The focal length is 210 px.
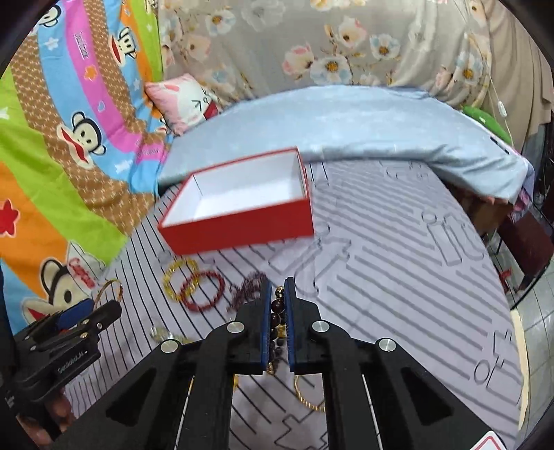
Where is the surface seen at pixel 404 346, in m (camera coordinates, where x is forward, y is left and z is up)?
(0.165, -0.125, -0.113)

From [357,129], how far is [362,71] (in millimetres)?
720

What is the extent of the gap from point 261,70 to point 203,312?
1182 mm

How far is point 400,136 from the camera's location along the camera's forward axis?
440 mm

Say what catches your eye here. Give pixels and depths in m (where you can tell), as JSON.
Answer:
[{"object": "yellow bracelet", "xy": [173, 277]}, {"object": "box", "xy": [242, 222], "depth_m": 0.287}, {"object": "pale blue blanket", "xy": [346, 121], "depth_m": 0.562}, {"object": "bright cartoon-monkey quilt", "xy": [69, 138]}]

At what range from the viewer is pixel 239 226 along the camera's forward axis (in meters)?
0.29

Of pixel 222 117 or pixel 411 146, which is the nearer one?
pixel 411 146

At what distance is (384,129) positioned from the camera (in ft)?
1.60

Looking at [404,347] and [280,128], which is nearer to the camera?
[404,347]

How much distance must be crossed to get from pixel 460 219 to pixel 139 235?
61.9 centimetres

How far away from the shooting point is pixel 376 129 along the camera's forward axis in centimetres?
49.0

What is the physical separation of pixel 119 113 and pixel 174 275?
0.71 m

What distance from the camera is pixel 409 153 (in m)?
0.40

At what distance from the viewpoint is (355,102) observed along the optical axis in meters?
0.75

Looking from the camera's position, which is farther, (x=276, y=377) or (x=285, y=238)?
(x=285, y=238)

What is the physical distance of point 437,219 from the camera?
26.5 centimetres

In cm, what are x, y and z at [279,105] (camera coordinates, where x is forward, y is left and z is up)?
(87.6, -0.7, 59.7)

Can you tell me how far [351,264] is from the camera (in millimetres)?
252
